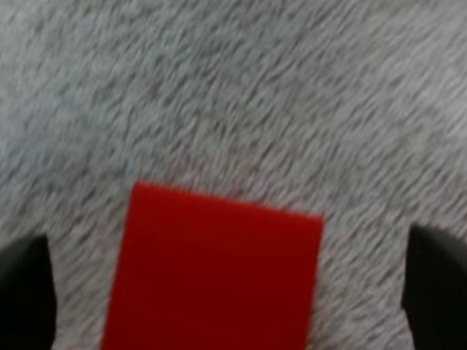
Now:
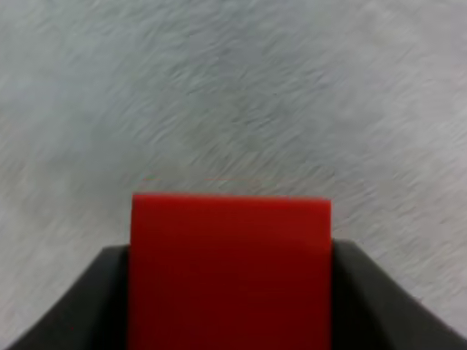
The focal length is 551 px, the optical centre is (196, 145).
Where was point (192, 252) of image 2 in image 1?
moved
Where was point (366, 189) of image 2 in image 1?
out of view
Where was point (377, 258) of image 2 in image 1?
out of view
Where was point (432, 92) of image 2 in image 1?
out of view
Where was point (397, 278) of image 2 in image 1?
out of view
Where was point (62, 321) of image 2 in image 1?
on the gripper
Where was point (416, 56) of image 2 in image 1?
out of view
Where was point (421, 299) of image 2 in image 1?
out of view
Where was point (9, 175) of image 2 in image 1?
out of view
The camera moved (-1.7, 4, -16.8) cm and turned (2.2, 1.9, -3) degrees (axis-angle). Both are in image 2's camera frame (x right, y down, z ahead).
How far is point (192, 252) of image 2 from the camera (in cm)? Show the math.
Match in image 1: it moved, so can't triangulate
Depth ≈ 11.2 cm
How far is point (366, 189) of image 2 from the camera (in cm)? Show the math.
Match in image 1: out of view, so can't triangulate
Depth ≈ 29.6 cm
